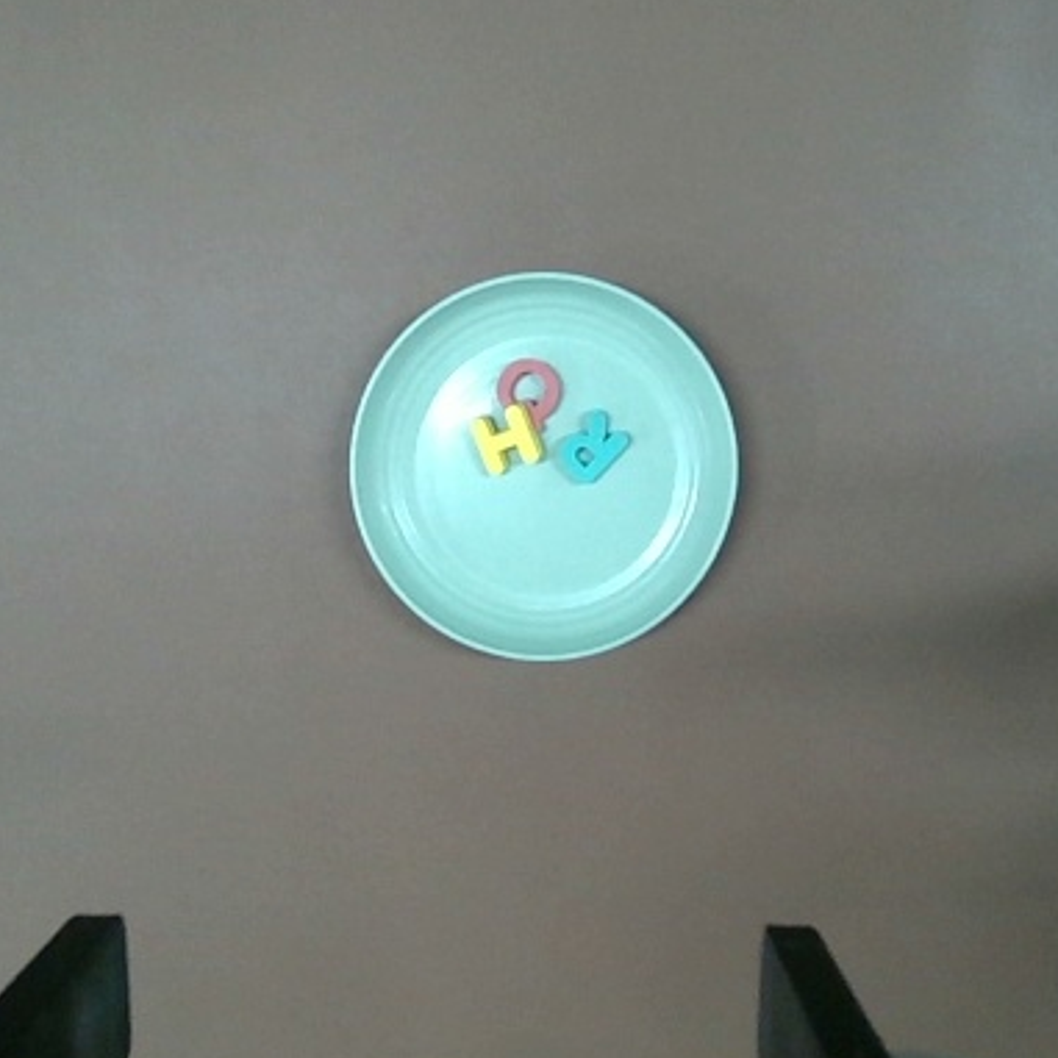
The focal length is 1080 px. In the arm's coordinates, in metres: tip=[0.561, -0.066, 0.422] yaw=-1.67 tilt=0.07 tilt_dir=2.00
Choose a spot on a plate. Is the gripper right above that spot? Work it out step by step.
Plate: at (565, 553)
Spot straight below the gripper: (545, 589)
Offset right in the image ≈ 0.011 m
Offset up in the image ≈ 0.019 m
Image right, in the arm's axes = (cos(yaw), sin(yaw)) = (cos(-1.67), sin(-1.67)) = (-0.099, -0.995)
Image up, in the arm's axes = (-sin(yaw), cos(yaw)) = (0.995, -0.099)
Move = offset right × image right + offset up × image up = 0.011 × (-0.099, -0.995) + 0.019 × (0.995, -0.099) = (0.018, -0.013) m
Target = tip + move = (0.561, -0.066) + (0.018, -0.013) = (0.579, -0.079) m
Distance to move = √(0.018² + (-0.013)²) = 0.022 m
Lined up (within 0.02 m)? 0.022 ≥ 0.02, so no
